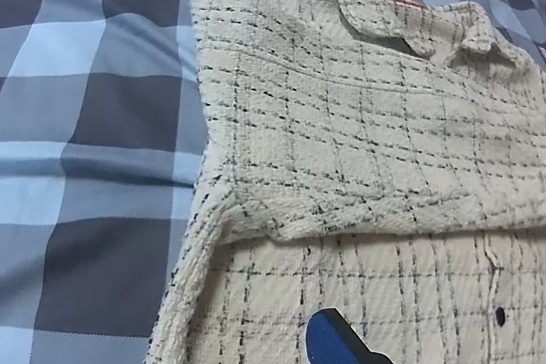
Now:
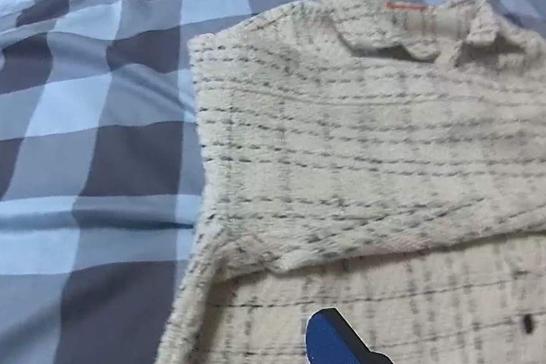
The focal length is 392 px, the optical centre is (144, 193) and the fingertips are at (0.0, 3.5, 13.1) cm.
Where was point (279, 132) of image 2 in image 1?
[284, 101]
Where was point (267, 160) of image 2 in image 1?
[273, 126]
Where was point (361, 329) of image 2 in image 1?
[354, 306]
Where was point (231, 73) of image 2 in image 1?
[238, 36]
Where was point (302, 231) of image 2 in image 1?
[307, 201]
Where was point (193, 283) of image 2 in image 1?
[198, 245]
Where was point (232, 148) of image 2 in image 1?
[238, 110]
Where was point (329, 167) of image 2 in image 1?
[330, 142]
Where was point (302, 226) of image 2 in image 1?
[307, 197]
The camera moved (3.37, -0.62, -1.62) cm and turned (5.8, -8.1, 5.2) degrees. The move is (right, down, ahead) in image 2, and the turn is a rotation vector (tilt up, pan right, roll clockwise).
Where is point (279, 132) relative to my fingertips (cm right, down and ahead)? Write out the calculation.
In image 1: (284, 101)
Lens distortion: noticeable, but triangulation still works here
Corrected for the turn = (284, 101) rotated by (-5.8, 8.1, -5.2) degrees = (339, 122)
Shift in x = 339 - 279 = 60 px
Pixels from centre = 339 - 144 = 195 px
Depth = (focal length × move right - pixels from centre × move ahead) / shift = (392 × 3.37 - 195 × (-1.62)) / 60 = (1321.04 - (-315.9)) / 60 = 1636.94 / 60 = 27.3 cm
Right of the camera ≈ 9.9 cm
Down from the camera ≈ -4.4 cm
From the fingertips = (right, down, depth) - fingertips = (9.9, -4.4, 27.3) - (0.0, 3.5, 13.1) = (9.9, -7.9, 14.2) cm
Between the fingers? no
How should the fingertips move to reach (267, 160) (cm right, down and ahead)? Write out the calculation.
In image 1: (273, 126)
Lens distortion: small
Corrected for the turn = (273, 126) rotated by (-5.8, 8.1, -5.2) degrees = (330, 149)
Shift in x = 330 - 267 = 63 px
Pixels from centre = 330 - 144 = 186 px
Depth = (focal length × move right - pixels from centre × move ahead) / shift = (392 × 3.37 - 186 × (-1.62)) / 63 = (1321.04 - (-301.32)) / 63 = 1622.36 / 63 = 25.8 cm
Right of the camera ≈ 8.4 cm
Down from the camera ≈ -2.3 cm
From the fingertips = (right, down, depth) - fingertips = (8.4, -2.3, 25.8) - (0.0, 3.5, 13.1) = (8.4, -5.8, 12.7) cm
Between the fingers? no
